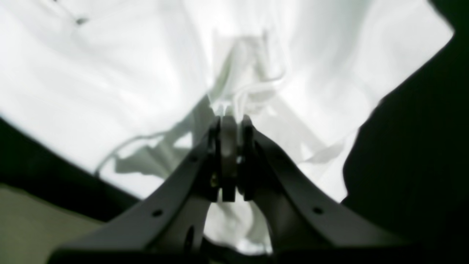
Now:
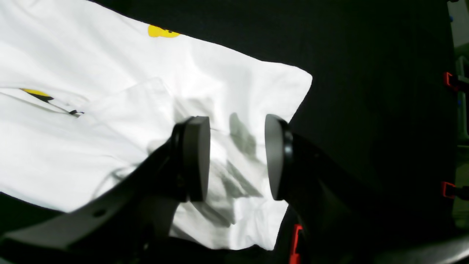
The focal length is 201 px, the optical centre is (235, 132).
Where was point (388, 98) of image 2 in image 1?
out of view
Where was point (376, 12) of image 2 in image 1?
out of view
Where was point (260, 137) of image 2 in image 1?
[315, 139]
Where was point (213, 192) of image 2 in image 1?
hidden
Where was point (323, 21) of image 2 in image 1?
out of view
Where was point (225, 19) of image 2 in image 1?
out of view
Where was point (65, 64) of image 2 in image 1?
out of view
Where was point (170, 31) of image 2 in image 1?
out of view
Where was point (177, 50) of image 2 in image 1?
out of view
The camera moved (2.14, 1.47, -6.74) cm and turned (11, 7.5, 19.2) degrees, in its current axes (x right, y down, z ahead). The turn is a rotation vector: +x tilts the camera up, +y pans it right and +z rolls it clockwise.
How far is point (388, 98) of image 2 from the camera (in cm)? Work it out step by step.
In image 1: out of view, so can't triangulate
Depth ≈ 36.0 cm
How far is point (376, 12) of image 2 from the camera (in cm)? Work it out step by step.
In image 1: out of view, so can't triangulate
Depth ≈ 36.9 cm
